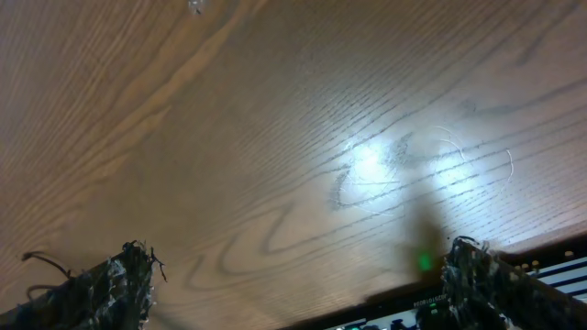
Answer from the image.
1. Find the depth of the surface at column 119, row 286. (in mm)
84mm.
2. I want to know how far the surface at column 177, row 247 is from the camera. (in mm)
470mm.
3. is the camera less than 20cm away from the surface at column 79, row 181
No.
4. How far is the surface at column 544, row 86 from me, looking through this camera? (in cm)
24.7cm.
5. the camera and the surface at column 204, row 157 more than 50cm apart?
No.
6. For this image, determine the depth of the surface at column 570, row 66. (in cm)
23.6cm.
